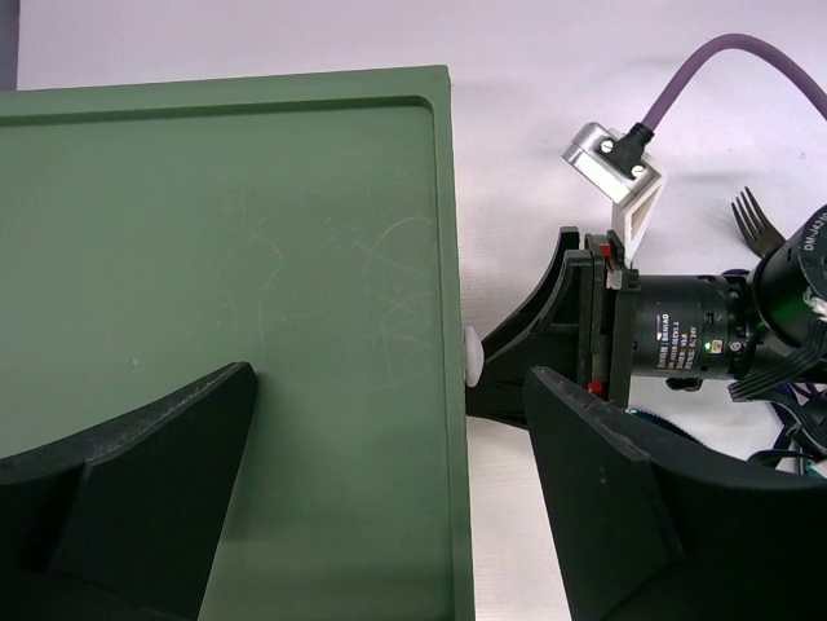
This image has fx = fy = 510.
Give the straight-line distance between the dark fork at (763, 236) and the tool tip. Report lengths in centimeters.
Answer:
Around 35.4 cm
